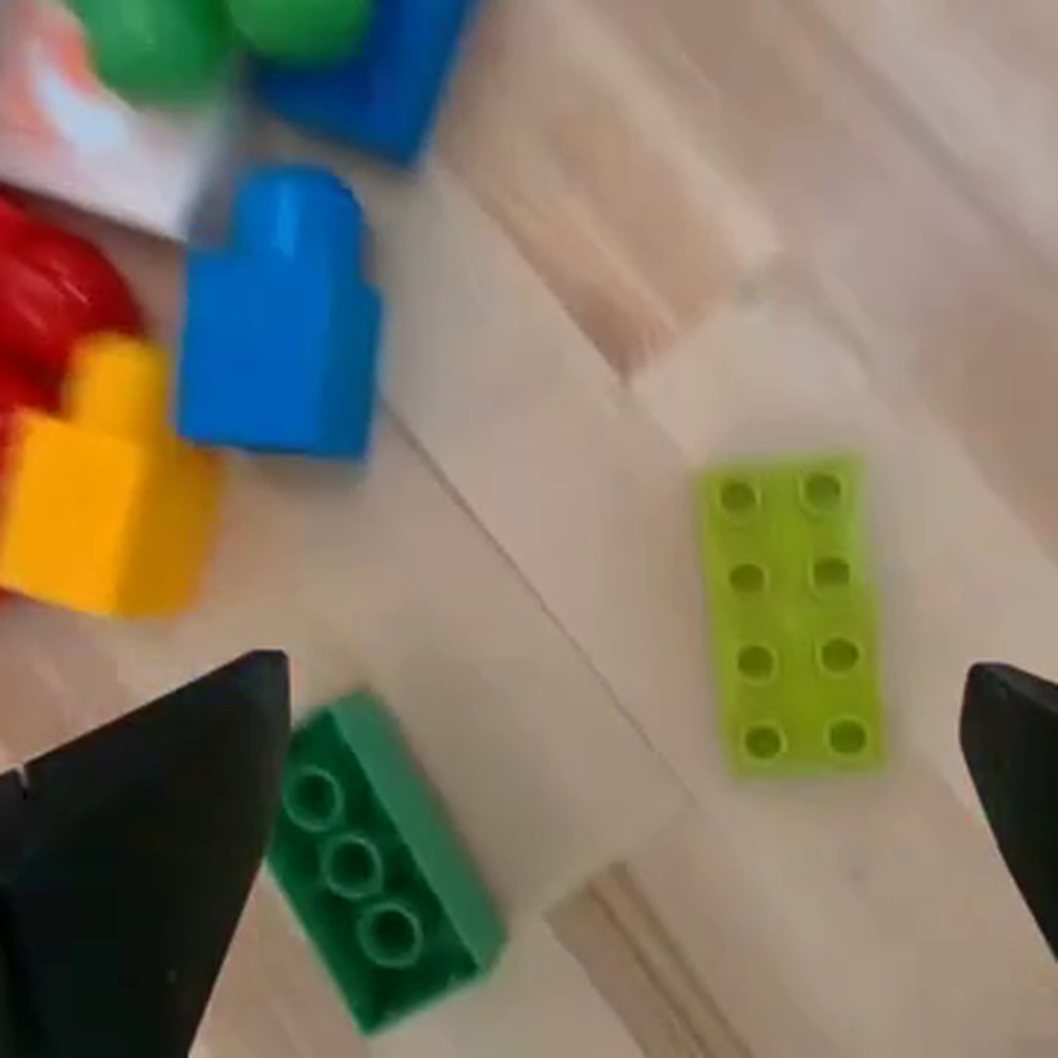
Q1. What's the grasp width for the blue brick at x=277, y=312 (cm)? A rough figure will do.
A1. 4cm or so.

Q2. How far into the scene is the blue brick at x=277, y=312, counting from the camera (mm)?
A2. Roughly 189mm from the viewpoint.

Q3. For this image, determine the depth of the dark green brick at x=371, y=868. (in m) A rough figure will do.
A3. It's about 0.20m away.

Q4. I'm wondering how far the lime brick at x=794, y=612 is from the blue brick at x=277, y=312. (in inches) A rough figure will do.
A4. My estimate is 5in.

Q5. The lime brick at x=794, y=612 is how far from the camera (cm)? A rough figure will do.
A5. Approximately 19cm.

